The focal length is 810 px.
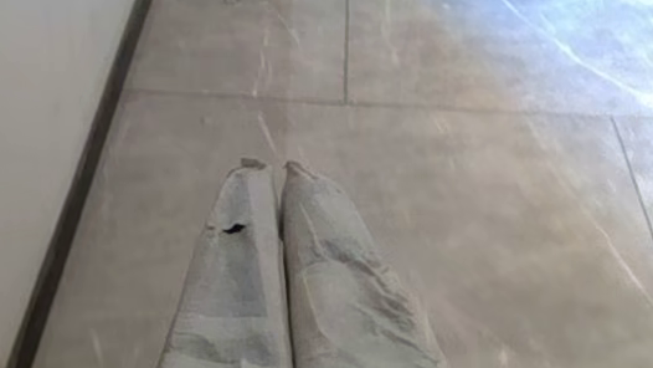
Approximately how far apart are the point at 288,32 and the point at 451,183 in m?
0.451

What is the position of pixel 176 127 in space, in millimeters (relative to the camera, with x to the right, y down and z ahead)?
(-237, -87, 1248)

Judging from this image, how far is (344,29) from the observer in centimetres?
148.1

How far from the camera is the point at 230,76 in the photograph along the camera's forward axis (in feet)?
4.435

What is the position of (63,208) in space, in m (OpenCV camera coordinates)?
(-0.351, 0.033, 1.036)

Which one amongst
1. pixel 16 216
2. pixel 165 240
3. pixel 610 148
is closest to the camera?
pixel 16 216

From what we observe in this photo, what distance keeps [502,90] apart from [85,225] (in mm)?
709

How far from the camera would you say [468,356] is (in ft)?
3.203

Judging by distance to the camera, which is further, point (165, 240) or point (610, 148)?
point (610, 148)

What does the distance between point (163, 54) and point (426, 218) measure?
0.556 metres

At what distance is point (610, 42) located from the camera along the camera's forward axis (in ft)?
4.924

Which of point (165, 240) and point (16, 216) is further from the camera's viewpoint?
point (165, 240)

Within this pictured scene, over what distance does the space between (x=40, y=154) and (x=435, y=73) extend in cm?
70.3

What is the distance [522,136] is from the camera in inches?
50.83

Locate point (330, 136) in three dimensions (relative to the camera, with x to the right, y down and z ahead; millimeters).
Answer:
(1, -71, 1259)

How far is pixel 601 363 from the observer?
98.6 centimetres

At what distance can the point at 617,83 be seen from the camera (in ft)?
4.616

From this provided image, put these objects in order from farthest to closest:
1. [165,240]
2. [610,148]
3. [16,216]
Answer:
[610,148], [165,240], [16,216]

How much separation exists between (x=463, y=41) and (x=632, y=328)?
2.059ft

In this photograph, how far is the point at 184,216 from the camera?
1.104m

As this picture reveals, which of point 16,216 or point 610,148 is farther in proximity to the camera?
point 610,148

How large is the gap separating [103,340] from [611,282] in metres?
0.644

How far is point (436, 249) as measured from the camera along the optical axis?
1099 mm
